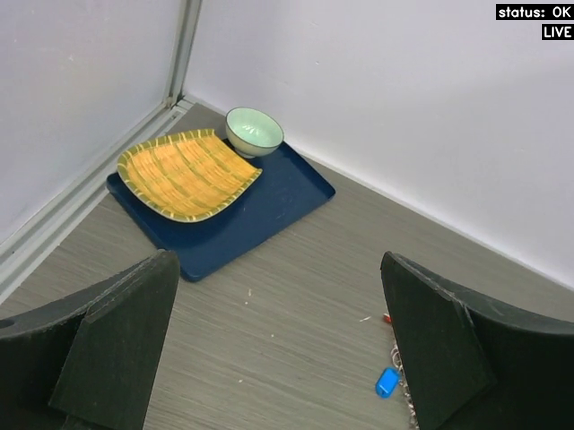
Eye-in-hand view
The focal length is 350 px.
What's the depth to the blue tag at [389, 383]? The depth is 478 mm.
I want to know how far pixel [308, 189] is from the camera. Approximately 682 mm.
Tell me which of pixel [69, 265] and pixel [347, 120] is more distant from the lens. It would be pixel [347, 120].
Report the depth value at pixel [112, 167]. 537 mm from the camera.
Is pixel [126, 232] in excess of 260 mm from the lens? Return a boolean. true
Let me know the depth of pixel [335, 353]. It's 482 mm away.
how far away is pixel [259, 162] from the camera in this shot It's 677 mm away.
